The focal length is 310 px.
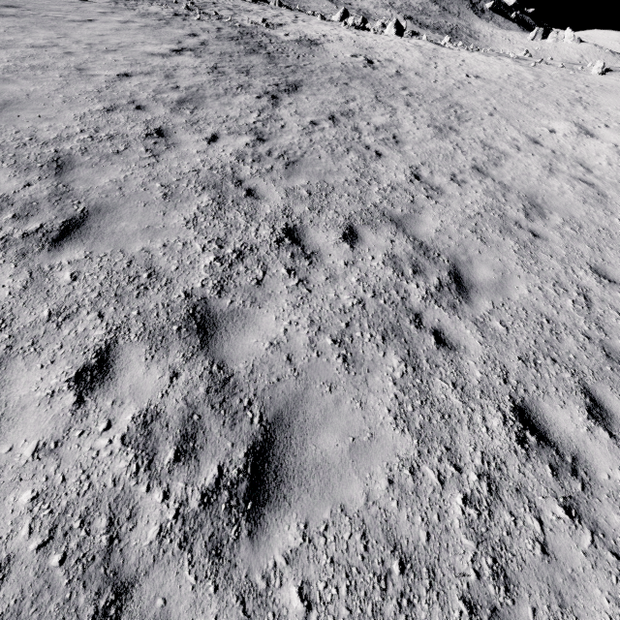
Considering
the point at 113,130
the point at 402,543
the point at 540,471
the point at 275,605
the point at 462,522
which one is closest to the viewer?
the point at 275,605

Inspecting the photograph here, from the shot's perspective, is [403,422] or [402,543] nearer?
[402,543]

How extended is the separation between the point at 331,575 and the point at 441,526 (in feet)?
3.60

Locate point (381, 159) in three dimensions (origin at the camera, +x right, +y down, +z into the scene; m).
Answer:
(1.79, -3.79, 7.80)

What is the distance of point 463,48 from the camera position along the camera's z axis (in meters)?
23.8

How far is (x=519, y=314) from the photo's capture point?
4777 millimetres

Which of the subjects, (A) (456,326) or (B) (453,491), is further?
(A) (456,326)

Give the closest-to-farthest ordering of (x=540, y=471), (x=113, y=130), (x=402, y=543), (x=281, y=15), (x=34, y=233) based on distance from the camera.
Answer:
(x=402, y=543) → (x=540, y=471) → (x=34, y=233) → (x=113, y=130) → (x=281, y=15)

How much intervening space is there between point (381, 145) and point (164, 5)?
18.6 meters

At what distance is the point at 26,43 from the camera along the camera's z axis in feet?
28.5

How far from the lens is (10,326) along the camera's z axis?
3264mm

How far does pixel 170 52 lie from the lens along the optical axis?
423 inches

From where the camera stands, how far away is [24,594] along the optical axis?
212cm

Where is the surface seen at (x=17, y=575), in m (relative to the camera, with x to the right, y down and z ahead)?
(-2.04, 1.86, 2.16)

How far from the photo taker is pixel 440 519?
2.87m

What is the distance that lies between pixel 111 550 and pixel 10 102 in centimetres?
844

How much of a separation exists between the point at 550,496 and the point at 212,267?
15.4 feet

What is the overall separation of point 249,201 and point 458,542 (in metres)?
5.43

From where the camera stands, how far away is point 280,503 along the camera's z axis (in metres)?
2.71

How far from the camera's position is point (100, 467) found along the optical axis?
263cm

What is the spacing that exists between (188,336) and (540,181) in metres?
9.61

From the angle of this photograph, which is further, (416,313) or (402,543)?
(416,313)

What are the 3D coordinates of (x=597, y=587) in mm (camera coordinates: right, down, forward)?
(2521, 2436, 2721)
